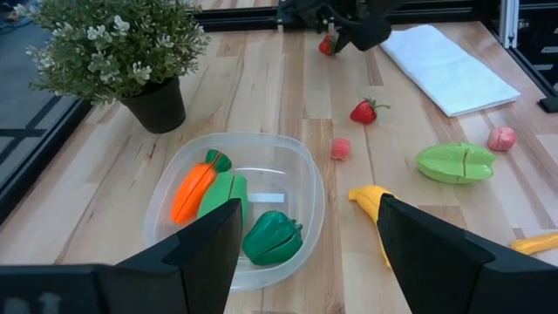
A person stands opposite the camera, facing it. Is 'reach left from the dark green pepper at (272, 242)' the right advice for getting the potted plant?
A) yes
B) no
B)
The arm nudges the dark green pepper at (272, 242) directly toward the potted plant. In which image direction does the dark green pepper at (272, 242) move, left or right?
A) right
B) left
B)
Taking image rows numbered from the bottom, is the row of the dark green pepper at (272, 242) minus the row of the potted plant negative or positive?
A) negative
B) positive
A)
